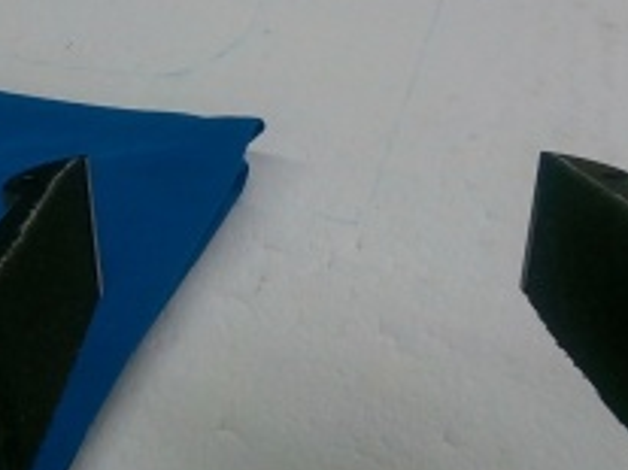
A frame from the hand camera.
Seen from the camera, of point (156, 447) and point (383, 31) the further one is point (383, 31).
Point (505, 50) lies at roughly 24.7cm from the camera.
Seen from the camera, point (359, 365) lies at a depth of 17.3cm.
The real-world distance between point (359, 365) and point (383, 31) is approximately 14.4cm.
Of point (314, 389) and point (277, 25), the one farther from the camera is point (277, 25).
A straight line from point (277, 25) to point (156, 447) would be 17.7cm long.
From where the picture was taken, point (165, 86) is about 25.1cm away.
